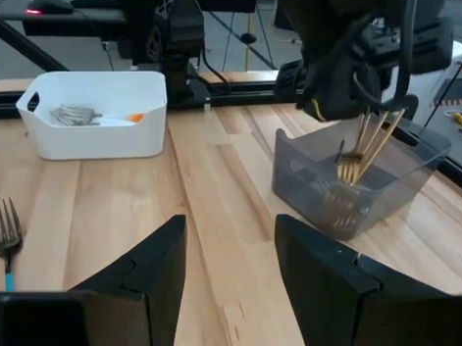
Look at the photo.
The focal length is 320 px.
Question: As the wrist camera sees it, which direction, right or left, takes the gripper away from contact with the blue handle at pixel (8, 275)?
Answer: right

Question: With the gripper at the image centre, which of its sides is more likely to bump the blue handle at pixel (8, 275), left or right?
Answer: left

Question: After the wrist spins the camera 360 degrees about its viewing axis, where does the grey tray at pixel (341, 208) appear, left or right?
Answer: right

